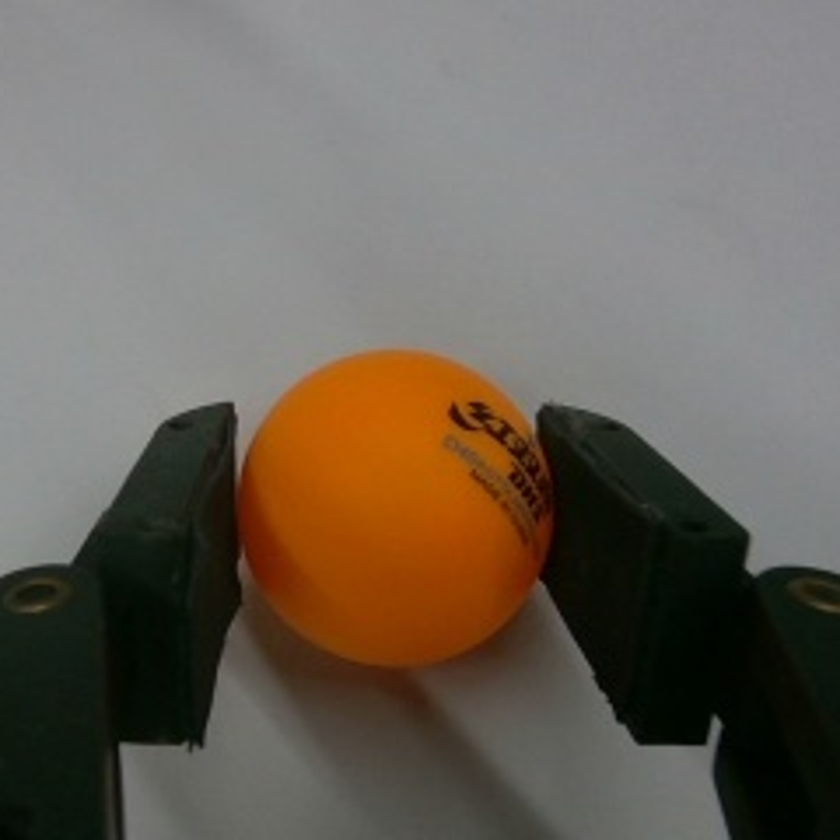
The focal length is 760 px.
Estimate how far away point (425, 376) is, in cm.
7.9
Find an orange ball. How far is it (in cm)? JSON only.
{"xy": [390, 505], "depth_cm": 7.3}
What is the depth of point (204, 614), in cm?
7.3
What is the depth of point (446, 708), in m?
0.107
